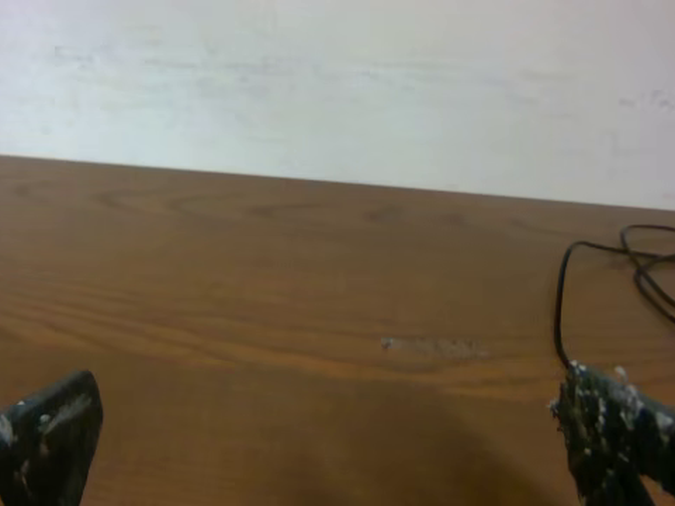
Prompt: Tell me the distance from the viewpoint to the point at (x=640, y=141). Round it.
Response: 22 inches

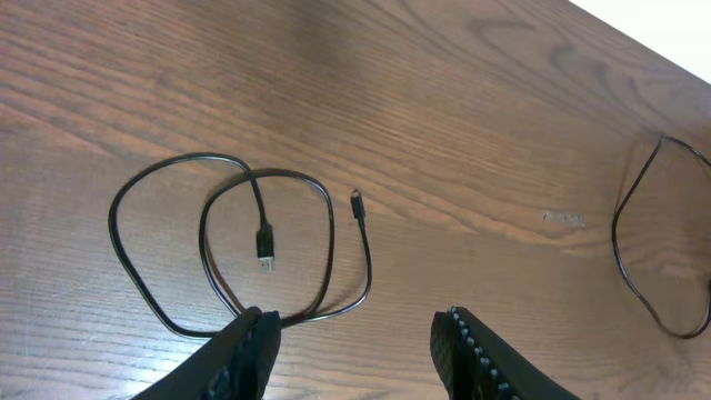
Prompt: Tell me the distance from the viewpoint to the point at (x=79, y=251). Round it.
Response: 11 inches

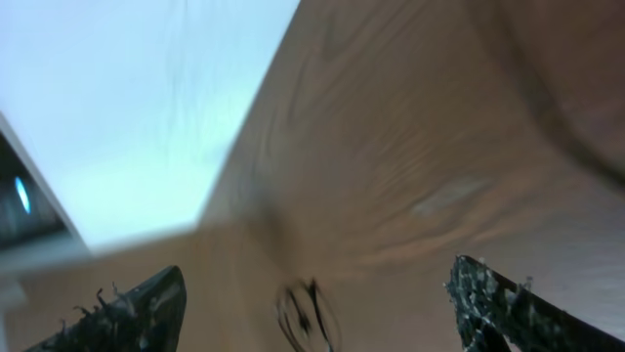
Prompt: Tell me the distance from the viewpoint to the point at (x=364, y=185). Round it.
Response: 15 inches

